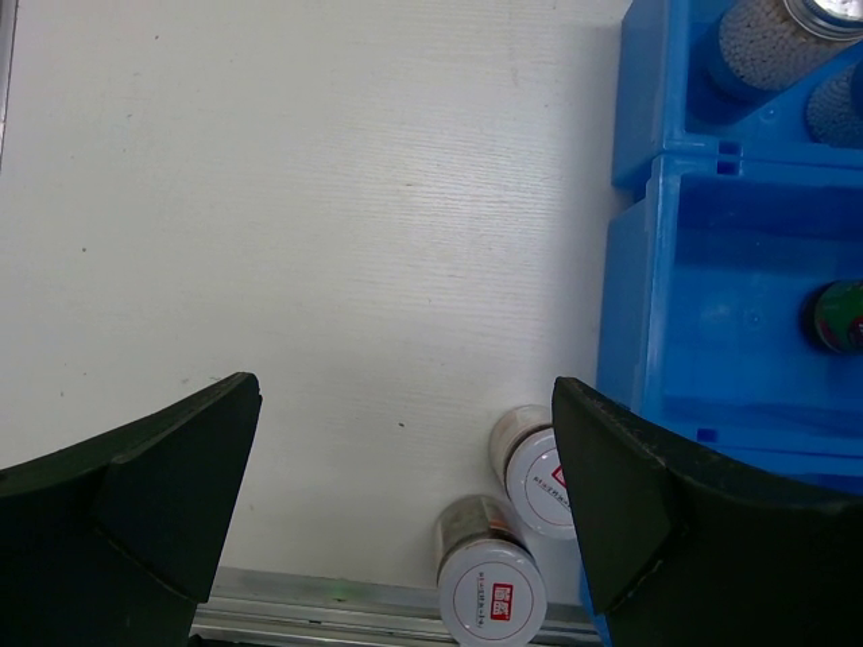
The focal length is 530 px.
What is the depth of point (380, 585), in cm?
38.9
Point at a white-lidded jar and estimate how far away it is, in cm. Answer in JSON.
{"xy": [490, 580], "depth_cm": 29.1}
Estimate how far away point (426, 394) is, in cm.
38.6
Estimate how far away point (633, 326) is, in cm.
30.7
